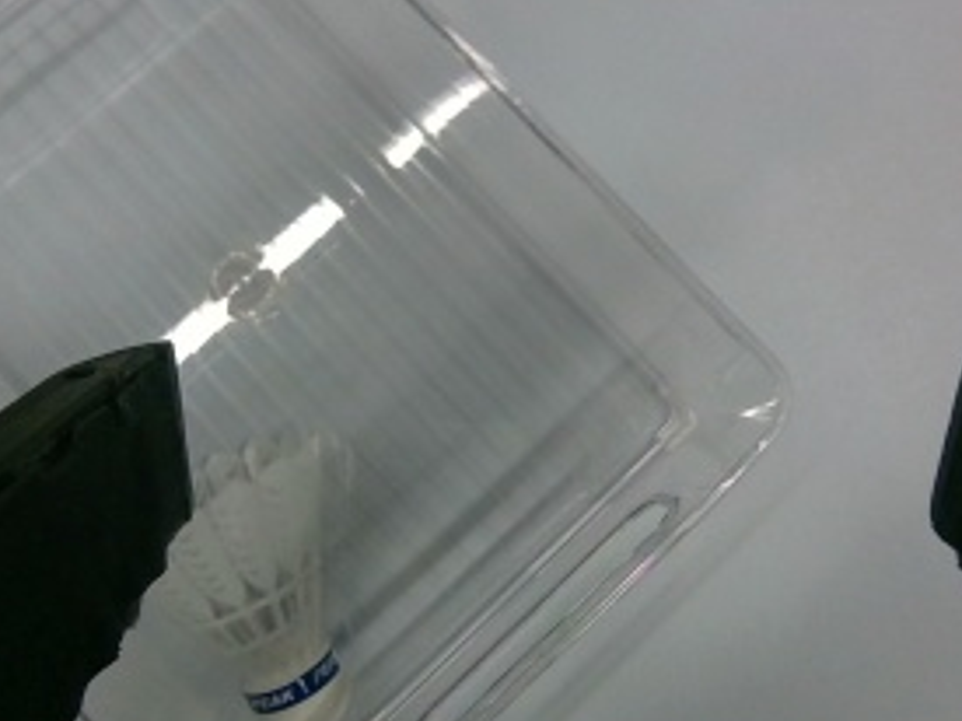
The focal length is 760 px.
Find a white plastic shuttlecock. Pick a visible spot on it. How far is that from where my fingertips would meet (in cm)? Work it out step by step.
Where the fingertips would meet: pixel (554, 397), depth ≈ 11.4 cm
White plastic shuttlecock: pixel (246, 582), depth ≈ 22.2 cm
Ahead = object depth − fingertip depth = 22.2 − 11.4 = 10.8 cm
Right of the fingertips ≈ -8.1 cm
Down from the fingertips ≈ 6.1 cm
Total distance = √(ahead² + right² + down²) = √(10.8² + (-8.1)² + 6.1²) = 14.8 cm
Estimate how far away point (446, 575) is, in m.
0.231
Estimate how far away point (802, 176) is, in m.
0.251
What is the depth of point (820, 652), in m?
0.232
